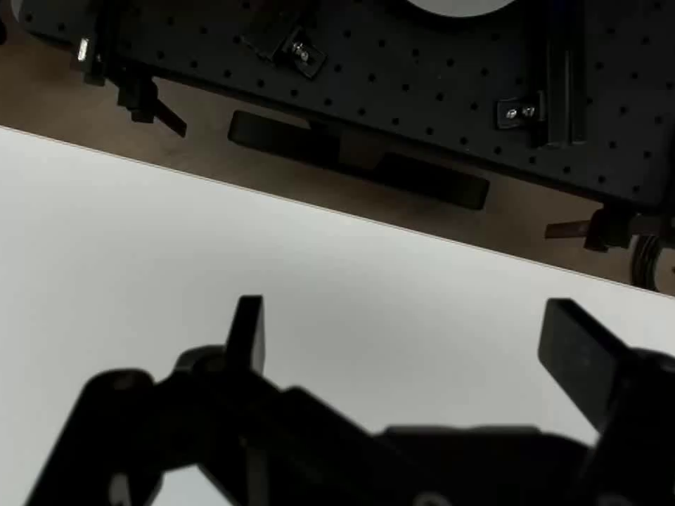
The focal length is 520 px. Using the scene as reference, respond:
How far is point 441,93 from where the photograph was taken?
0.48 m

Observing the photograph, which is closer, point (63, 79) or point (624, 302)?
point (624, 302)

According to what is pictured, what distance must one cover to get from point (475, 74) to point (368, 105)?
100 mm

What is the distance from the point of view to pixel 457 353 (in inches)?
19.12

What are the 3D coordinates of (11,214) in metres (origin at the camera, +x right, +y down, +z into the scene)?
(-0.310, -0.037, 0.475)

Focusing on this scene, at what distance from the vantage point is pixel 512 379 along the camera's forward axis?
0.49 m

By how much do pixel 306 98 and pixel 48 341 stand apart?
0.34 meters

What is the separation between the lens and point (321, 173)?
4.306 feet

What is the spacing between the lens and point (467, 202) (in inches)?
48.15

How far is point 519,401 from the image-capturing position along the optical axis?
0.49 meters

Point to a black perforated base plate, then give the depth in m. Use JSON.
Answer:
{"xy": [390, 78], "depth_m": 0.476}

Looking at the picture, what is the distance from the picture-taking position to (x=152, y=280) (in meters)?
0.48

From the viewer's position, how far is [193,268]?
480 millimetres

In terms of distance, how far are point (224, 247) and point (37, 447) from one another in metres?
0.27

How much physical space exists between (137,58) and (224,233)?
0.602 ft

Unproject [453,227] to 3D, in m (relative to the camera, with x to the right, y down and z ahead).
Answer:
(0.291, -0.065, 1.327)

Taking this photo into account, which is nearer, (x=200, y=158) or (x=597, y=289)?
(x=597, y=289)

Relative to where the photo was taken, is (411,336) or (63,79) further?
(63,79)
